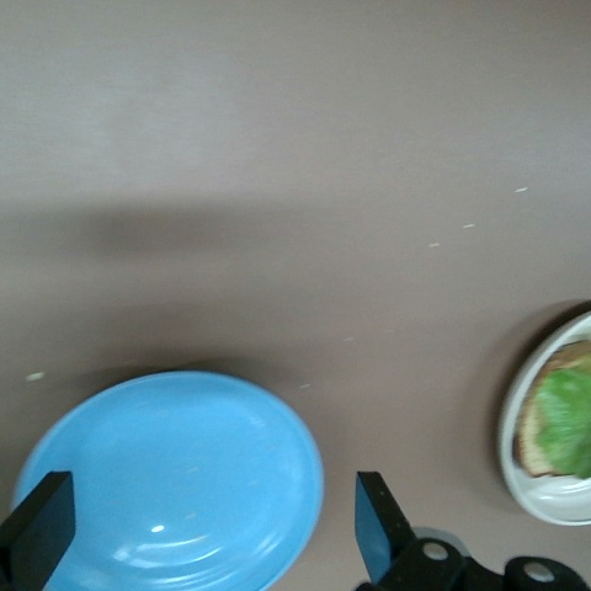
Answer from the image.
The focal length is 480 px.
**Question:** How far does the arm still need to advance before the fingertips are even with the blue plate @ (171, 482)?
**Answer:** Roughly 6.4 inches ahead of the tips.

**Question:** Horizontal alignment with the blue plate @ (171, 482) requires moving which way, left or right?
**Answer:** Left!

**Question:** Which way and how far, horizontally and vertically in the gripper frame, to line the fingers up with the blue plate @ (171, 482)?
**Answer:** The gripper should go 1.7 inches left and 3.1 inches down.

